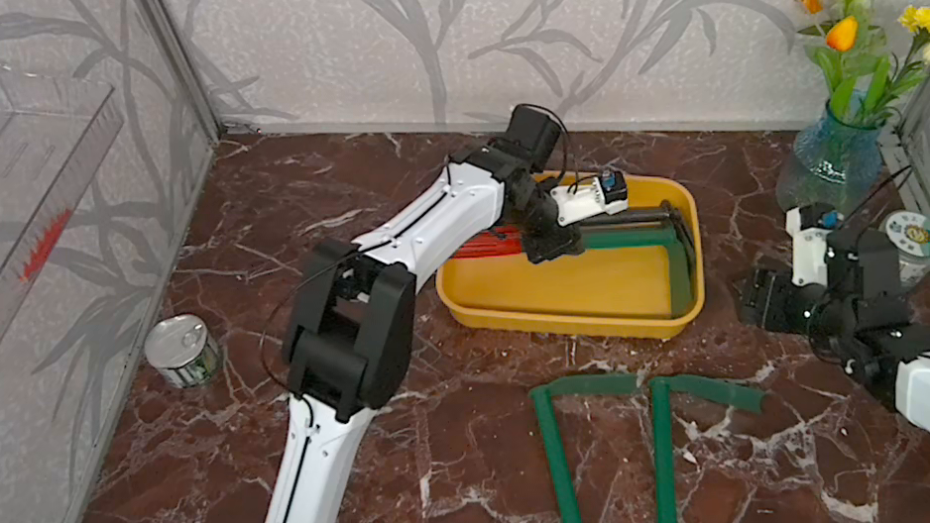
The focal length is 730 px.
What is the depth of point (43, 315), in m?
0.855
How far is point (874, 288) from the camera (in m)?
0.677
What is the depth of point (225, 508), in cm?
84.7
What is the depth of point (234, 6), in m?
1.088
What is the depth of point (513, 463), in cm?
87.7
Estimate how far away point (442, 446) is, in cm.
89.5
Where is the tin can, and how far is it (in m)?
(179, 347), 0.919 m
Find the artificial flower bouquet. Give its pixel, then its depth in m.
(865, 73), 0.965 m
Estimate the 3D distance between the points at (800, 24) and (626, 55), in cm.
26.8
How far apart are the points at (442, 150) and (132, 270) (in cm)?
49.2
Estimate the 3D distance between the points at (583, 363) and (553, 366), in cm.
4.0
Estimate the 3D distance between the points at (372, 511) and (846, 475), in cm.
56.0
